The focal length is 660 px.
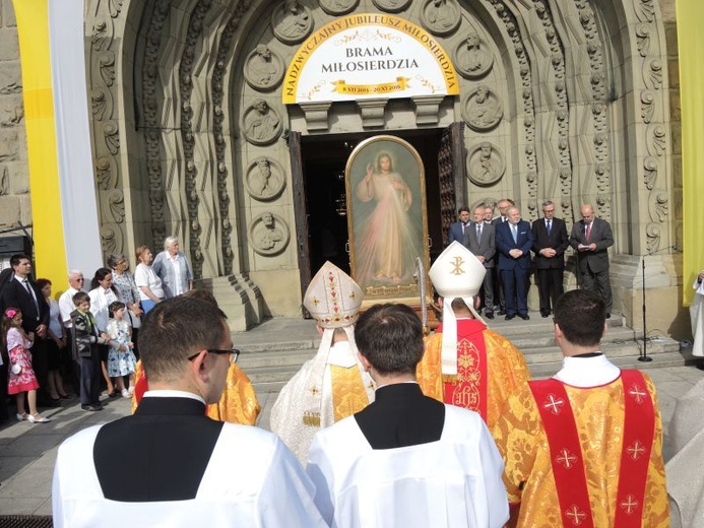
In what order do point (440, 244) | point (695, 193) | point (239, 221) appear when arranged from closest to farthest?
point (695, 193)
point (239, 221)
point (440, 244)

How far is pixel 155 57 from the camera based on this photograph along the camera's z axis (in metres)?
9.37

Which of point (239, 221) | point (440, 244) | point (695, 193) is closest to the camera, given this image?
point (695, 193)

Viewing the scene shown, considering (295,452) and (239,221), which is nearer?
(295,452)

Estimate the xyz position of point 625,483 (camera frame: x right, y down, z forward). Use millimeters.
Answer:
(1042, 839, 2533)

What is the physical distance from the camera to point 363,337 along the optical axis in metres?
2.22

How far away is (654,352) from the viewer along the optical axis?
793 cm

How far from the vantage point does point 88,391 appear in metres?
7.19

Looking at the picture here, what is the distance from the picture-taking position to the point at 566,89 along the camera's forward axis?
983cm

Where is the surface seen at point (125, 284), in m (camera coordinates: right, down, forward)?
(-2.77, 0.25, 8.11)

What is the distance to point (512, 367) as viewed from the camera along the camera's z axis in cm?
369

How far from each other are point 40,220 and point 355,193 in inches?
158

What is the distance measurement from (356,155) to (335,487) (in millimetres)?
7351

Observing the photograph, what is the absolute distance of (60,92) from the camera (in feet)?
26.5

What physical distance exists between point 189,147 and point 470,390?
7182 mm

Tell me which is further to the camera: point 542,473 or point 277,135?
point 277,135

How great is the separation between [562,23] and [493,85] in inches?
52.6

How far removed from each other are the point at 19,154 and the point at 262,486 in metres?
8.54

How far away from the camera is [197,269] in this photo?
384 inches

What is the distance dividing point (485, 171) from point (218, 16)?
15.3 feet

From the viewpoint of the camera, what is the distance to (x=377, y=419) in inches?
81.0

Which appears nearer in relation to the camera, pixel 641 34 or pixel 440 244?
pixel 641 34

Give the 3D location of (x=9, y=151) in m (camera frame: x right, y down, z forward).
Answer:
(-4.51, -1.48, 8.76)
